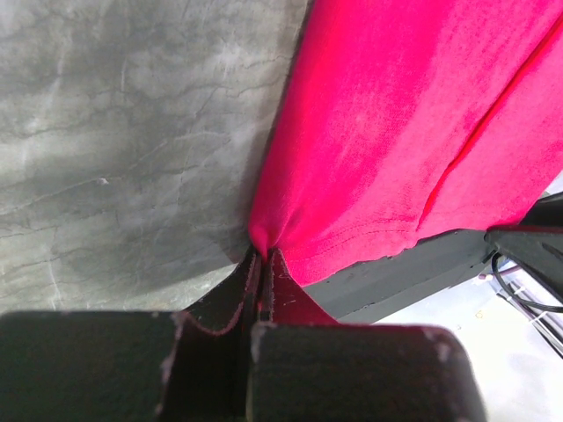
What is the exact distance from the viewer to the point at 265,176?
0.388ft

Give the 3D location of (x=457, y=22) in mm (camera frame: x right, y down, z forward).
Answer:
(58, -63, 112)

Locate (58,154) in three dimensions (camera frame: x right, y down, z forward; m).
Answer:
(-0.052, -0.014, 0.080)

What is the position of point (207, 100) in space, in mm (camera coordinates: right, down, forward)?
(-19, -29, 89)

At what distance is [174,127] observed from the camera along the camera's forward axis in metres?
0.090

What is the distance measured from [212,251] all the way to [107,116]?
0.069m

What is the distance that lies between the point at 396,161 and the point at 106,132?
11.2 centimetres

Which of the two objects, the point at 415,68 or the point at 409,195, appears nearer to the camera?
the point at 415,68

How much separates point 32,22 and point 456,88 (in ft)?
0.451

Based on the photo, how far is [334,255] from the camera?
17.3cm

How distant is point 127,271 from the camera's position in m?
0.119

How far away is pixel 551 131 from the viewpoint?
7.91 inches

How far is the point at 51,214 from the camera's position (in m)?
0.090

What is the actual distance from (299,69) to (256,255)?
6.8 centimetres

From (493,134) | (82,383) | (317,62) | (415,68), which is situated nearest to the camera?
(82,383)

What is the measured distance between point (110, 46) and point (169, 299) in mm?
103

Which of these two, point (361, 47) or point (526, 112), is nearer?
point (361, 47)

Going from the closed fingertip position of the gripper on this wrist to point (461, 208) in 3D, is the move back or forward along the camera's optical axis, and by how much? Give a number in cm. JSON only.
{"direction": "forward", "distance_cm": 6.6}

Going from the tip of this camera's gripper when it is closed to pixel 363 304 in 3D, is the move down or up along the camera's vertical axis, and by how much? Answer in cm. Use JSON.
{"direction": "down", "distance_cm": 5.6}

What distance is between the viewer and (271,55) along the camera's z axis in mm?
89

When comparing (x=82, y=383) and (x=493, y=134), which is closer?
(x=82, y=383)

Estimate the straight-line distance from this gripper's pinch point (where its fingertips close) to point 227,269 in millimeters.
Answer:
18

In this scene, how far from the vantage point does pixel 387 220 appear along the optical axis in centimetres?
18.2

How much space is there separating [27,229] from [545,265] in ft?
0.960

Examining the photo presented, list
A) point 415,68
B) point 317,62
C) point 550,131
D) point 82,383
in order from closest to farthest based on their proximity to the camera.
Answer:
1. point 82,383
2. point 317,62
3. point 415,68
4. point 550,131

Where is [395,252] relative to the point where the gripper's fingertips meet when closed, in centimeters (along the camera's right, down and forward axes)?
(7.6, 0.6, 6.0)

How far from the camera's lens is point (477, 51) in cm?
12.7
